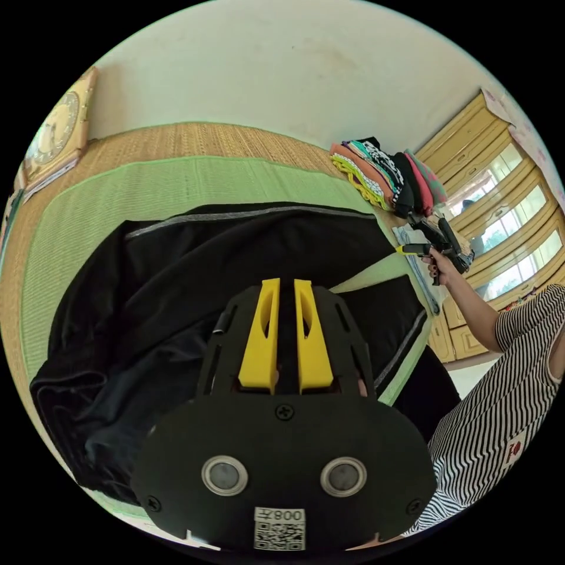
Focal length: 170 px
| nearer of point (396, 350) and point (416, 341) | point (396, 350) |
| distance camera to point (183, 205) | 29 centimetres |
| point (297, 173) or point (397, 365) nearer camera | point (397, 365) |
| direct distance point (416, 341)–point (183, 205) | 78 centimetres |
| point (427, 325) camera depth | 54 centimetres |
| depth of point (326, 199) | 53 centimetres |
| line length point (326, 199) to point (397, 365) | 58 centimetres |
